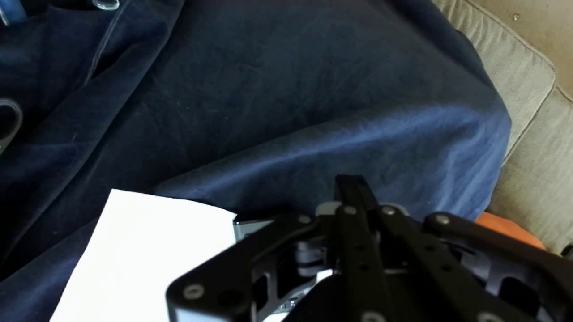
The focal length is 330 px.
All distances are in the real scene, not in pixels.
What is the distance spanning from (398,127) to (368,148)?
0.03m

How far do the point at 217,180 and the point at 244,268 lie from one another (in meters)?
0.17

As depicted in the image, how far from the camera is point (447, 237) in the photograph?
113 mm

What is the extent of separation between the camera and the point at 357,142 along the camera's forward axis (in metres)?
0.28

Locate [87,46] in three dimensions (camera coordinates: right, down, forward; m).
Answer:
(-0.154, -0.089, 0.252)

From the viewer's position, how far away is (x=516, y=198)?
0.74m

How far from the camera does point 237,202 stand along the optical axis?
0.895ft

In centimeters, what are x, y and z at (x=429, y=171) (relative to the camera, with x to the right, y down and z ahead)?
(13.0, 0.9, 30.4)

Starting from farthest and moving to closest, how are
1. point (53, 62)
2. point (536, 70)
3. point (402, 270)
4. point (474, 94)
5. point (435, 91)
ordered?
point (536, 70), point (474, 94), point (435, 91), point (53, 62), point (402, 270)

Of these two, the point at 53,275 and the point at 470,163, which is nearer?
the point at 53,275

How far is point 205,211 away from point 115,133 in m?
0.09

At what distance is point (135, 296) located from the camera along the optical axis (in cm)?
25.2

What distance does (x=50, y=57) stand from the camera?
0.25 m

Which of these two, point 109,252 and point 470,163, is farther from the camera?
point 470,163

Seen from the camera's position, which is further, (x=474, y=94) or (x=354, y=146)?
(x=474, y=94)

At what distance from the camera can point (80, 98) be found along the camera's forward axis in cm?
24.0

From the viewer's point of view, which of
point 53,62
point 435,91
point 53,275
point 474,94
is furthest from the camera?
point 474,94

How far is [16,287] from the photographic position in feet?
0.73

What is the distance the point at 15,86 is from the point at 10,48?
27mm

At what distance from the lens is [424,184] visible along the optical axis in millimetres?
303

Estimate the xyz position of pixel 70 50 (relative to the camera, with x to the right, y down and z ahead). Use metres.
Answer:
(-0.167, -0.086, 0.251)

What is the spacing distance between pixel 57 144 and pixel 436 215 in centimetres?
25.3

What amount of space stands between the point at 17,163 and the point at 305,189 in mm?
215
